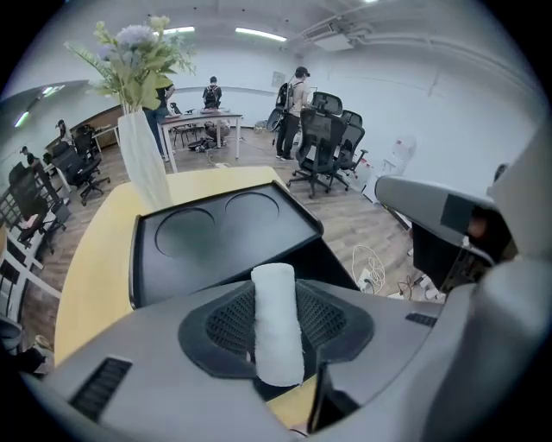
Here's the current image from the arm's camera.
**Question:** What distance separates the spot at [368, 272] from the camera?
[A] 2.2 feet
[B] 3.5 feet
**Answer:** [B] 3.5 feet

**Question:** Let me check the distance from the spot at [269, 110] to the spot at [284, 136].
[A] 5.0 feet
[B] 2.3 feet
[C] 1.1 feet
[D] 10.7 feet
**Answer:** [D] 10.7 feet

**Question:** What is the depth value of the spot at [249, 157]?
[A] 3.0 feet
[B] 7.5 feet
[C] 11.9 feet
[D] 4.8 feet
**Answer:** [B] 7.5 feet

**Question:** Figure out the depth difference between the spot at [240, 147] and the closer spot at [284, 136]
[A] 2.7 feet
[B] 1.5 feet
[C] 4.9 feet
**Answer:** [B] 1.5 feet

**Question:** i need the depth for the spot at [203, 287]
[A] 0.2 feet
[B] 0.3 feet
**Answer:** [B] 0.3 feet

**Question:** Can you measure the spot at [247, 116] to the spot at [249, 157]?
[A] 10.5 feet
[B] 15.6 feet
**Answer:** [A] 10.5 feet

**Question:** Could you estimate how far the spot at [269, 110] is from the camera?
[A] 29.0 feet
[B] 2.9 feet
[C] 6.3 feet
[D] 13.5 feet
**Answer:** [D] 13.5 feet

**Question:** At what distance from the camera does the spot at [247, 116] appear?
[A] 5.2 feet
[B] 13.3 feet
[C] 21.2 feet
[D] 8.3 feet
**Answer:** [B] 13.3 feet

